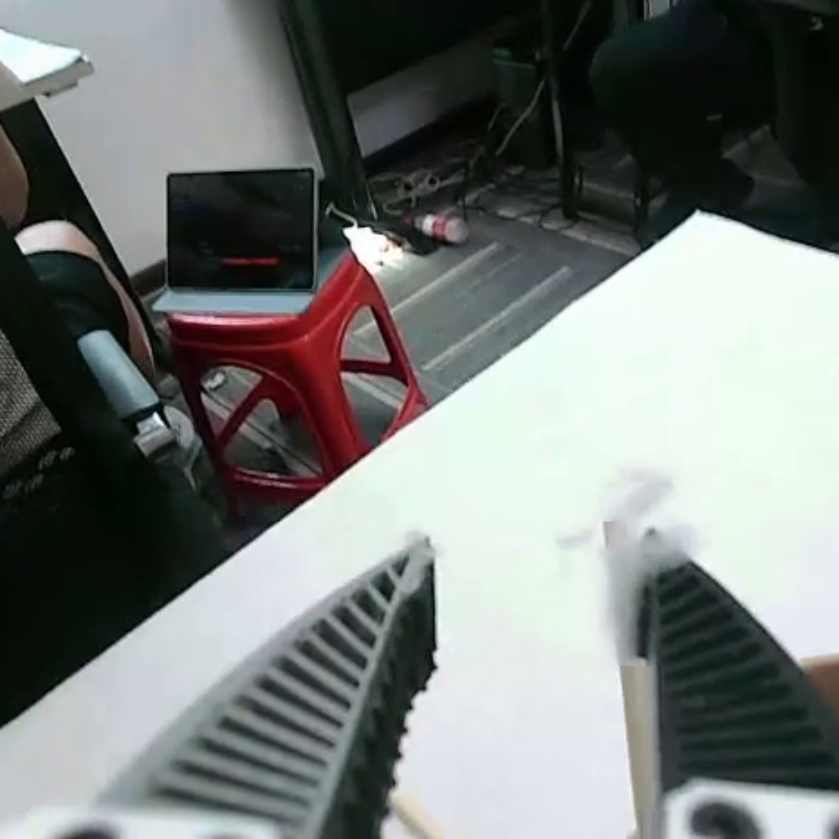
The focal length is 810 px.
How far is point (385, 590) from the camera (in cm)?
11.8
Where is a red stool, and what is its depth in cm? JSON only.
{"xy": [295, 359], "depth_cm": 124.3}
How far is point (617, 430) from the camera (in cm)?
48.1
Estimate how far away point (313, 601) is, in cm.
42.0
